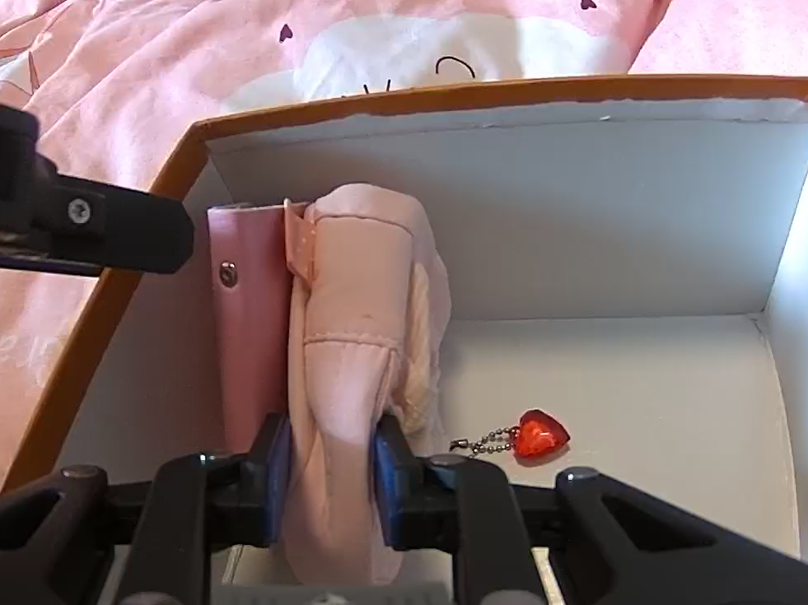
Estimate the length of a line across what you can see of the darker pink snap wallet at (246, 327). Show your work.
Physical size: about 1.8 cm
Edge pixels: (216, 330), (288, 324)
Size in pixels = sqrt((288 - 216)^2 + (330 - 324)^2) = 72 px
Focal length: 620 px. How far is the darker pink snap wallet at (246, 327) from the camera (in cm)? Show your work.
Distance = focal length * physical size / size in pixels = 620 * 1.8 / 72 = 15.5 cm
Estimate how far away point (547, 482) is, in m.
0.207
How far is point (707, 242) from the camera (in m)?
0.197
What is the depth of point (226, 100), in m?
0.348
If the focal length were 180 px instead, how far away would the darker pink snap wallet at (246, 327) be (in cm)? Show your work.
Distance = focal length * physical size / size in pixels = 180 * 1.8 / 72 = 4.5 cm
